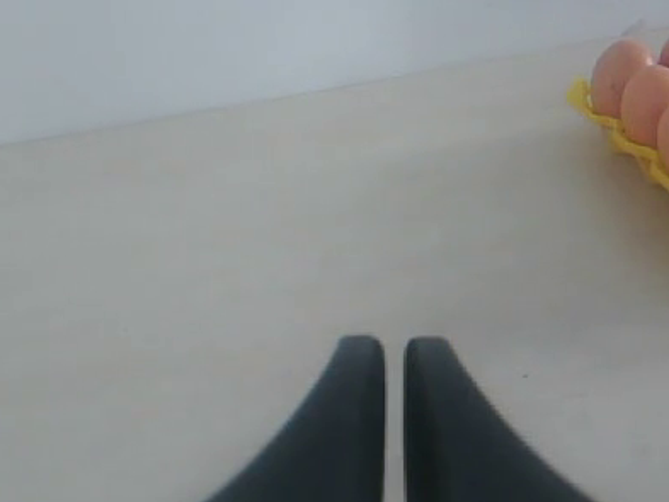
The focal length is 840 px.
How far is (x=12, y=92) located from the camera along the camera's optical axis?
2.183 ft

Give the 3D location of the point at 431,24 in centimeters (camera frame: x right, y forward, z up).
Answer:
(8.0, 68.3, 18.8)

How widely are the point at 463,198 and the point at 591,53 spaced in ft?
0.893

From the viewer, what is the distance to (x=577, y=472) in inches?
12.96

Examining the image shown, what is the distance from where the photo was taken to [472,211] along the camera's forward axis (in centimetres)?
49.2

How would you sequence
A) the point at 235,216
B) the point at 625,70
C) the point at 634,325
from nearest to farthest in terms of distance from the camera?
the point at 634,325
the point at 625,70
the point at 235,216

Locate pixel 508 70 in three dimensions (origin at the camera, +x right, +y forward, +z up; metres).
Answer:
(0.145, 0.683, 0.150)

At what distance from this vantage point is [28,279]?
51.3 cm

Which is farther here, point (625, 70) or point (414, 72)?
point (414, 72)

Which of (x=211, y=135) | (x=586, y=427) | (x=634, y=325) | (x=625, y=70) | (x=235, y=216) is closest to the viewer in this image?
(x=586, y=427)

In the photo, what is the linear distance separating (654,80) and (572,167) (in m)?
0.092

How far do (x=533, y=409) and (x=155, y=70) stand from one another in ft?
1.439

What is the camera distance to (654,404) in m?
0.351

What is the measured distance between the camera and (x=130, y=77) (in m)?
0.670

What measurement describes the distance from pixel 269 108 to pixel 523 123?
0.210 meters

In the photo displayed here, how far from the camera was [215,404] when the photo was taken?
39.9cm

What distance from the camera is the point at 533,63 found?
27.07 inches

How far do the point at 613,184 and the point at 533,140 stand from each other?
8.7 cm

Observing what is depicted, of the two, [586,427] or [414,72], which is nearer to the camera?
[586,427]

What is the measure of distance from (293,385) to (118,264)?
0.544 ft

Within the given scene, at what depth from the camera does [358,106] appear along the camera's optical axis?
65.8 cm

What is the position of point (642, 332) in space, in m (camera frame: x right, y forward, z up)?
(0.144, 0.386, -0.038)

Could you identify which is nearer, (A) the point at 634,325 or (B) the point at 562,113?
(A) the point at 634,325
